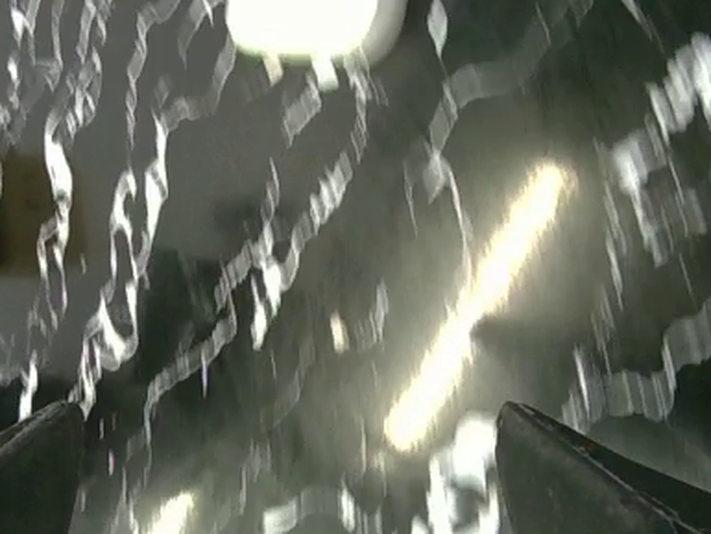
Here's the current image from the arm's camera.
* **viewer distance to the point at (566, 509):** 113mm
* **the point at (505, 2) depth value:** 201mm
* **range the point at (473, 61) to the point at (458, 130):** 18mm
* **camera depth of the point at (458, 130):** 209mm
